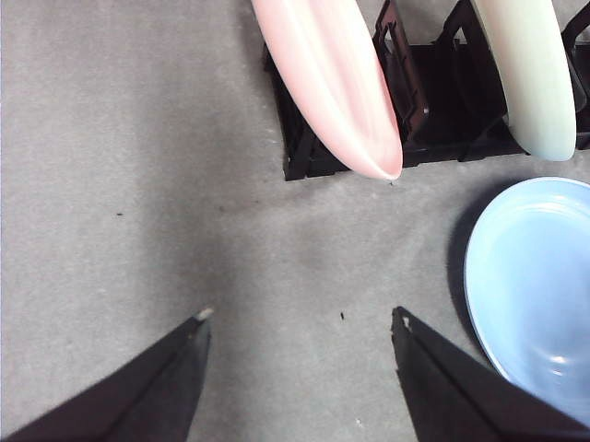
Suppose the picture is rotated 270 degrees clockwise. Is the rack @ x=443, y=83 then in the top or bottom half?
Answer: top
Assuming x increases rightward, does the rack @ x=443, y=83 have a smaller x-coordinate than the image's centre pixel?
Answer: no
